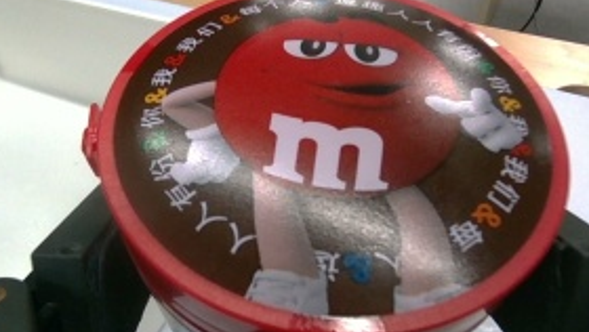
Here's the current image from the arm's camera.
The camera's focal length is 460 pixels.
Q1. depth from camera for the spot at (421, 234)
A1. 6.4 cm

Q2. What's the z-distance of the spot at (432, 30) from the camera?
A2. 9.1 cm

Q3. how far away is the spot at (329, 265) from the camera in this shot
A3. 6.0 cm

Q4. Camera-to-spot at (457, 238) range?
A4. 6.4 cm

Q5. From this vantage point, how far off is the spot at (379, 192)?
A5. 6.7 cm

Q6. Distance between the spot at (329, 265) and the spot at (516, 139) please
A6. 3.9 cm

Q7. What depth does the camera see the spot at (516, 139) at?
A7. 7.5 cm

Q8. Are the camera and the spot at (186, 326) separated by more than 15 cm? Write 1 for yes and 0 for no.
A8. 0

